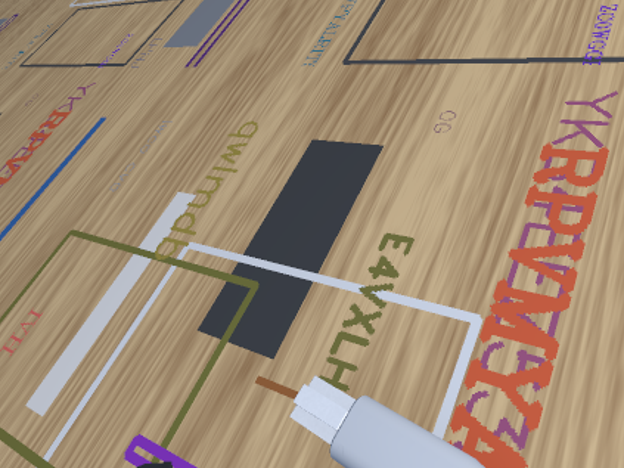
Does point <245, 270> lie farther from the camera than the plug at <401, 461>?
Yes.
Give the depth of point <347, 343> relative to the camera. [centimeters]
About 15.6 centimeters.
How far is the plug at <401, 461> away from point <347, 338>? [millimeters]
About 42 millimeters.
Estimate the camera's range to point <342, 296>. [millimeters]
About 166 millimeters.
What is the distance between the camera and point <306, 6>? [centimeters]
About 28.1 centimeters.
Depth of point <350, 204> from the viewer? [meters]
About 0.186 meters.
